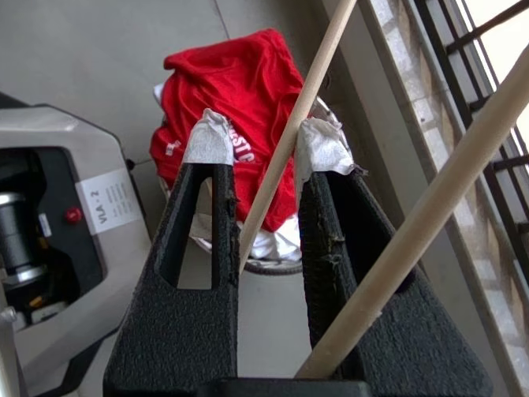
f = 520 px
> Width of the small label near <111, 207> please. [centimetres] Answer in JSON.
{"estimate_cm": 10.0}
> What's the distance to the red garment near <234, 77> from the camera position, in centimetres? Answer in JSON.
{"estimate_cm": 93.8}
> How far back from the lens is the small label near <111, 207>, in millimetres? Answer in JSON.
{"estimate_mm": 972}
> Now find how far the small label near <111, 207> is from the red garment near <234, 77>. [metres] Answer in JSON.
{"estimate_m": 0.336}
